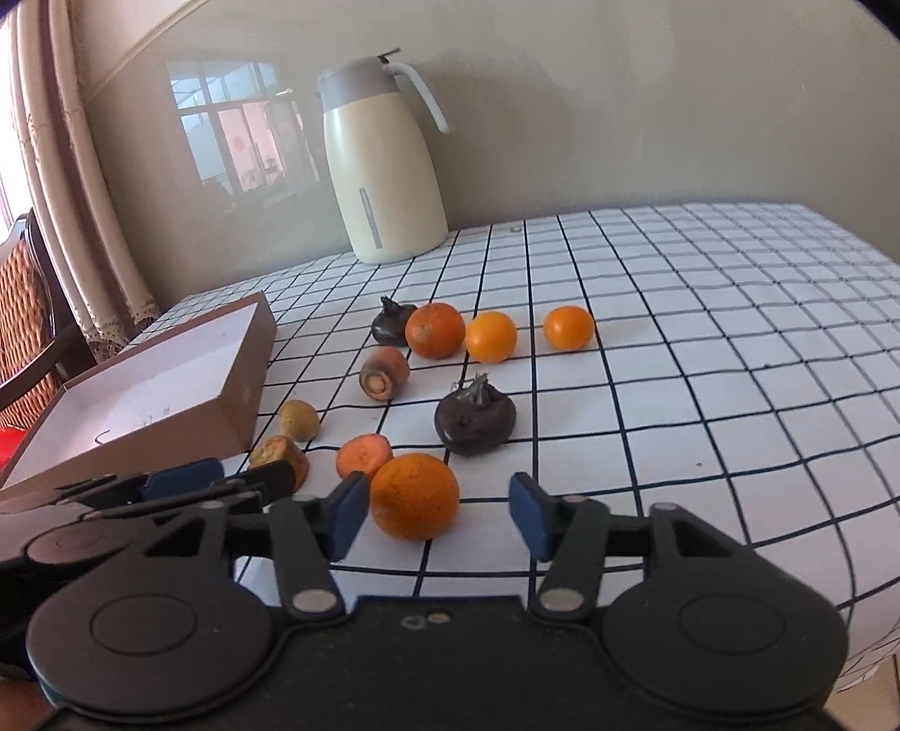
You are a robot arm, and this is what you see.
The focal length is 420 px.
For the cream thermos jug at (379, 161) and the large orange at (436, 328) to be equally far from the camera by moving only the cream thermos jug at (379, 161), should the cream thermos jug at (379, 161) go away from the camera or toward the camera?
(A) toward the camera
(B) away from the camera
-> (A) toward the camera
If the photo were a map with north at the top, would the cream thermos jug at (379, 161) be south of the large orange at (436, 328)?
(A) no
(B) yes
-> (A) no
